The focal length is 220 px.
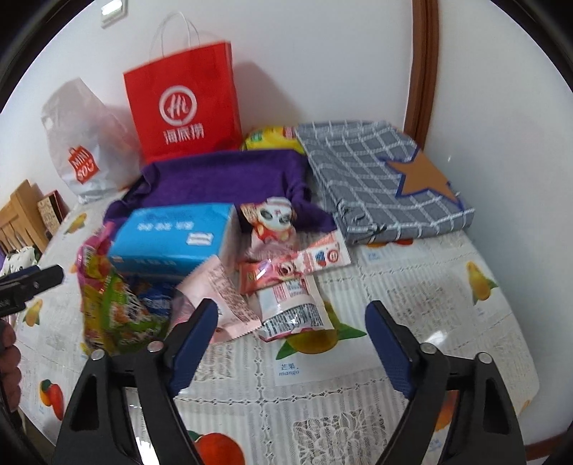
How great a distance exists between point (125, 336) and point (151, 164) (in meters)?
0.398

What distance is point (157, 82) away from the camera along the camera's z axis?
0.283m

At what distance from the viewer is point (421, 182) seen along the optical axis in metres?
0.339

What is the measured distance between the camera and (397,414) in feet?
0.441

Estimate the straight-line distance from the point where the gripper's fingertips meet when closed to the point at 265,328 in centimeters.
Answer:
8.0

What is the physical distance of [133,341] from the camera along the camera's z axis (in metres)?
0.157

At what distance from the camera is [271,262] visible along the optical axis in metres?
0.228

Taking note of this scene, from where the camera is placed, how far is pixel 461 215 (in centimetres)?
28.3

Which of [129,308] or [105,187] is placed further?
[105,187]

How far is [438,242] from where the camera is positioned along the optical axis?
11.04 inches

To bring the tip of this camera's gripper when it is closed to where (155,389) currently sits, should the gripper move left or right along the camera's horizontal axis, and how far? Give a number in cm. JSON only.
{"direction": "left", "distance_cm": 4.2}

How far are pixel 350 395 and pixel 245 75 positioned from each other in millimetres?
607

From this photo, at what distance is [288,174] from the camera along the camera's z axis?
0.370 metres

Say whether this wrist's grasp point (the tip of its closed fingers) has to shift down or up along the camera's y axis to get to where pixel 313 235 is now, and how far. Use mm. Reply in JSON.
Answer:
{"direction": "up", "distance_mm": 46}

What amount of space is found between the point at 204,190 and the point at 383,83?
0.522m

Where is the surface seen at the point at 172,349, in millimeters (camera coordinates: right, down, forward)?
(-44, 39, 66)

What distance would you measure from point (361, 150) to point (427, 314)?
0.349 m

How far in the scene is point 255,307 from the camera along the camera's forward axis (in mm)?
214

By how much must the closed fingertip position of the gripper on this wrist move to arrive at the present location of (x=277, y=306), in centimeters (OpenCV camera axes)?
(-1.3, 2.3, 7.2)

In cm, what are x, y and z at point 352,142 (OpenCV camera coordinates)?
(13.4, -21.9, 43.0)

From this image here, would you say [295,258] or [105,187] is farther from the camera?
[105,187]

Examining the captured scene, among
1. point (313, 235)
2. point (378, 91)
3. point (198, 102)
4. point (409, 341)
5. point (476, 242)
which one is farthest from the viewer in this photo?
point (378, 91)

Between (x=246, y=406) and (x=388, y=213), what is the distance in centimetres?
28.2

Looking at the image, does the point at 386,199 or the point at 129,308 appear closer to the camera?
the point at 129,308

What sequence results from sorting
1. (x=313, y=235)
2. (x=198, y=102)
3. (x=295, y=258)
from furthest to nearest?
(x=198, y=102) > (x=313, y=235) > (x=295, y=258)

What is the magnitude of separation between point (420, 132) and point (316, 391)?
0.651 meters

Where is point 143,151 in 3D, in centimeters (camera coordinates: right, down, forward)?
(-36.4, -22.7, 41.9)
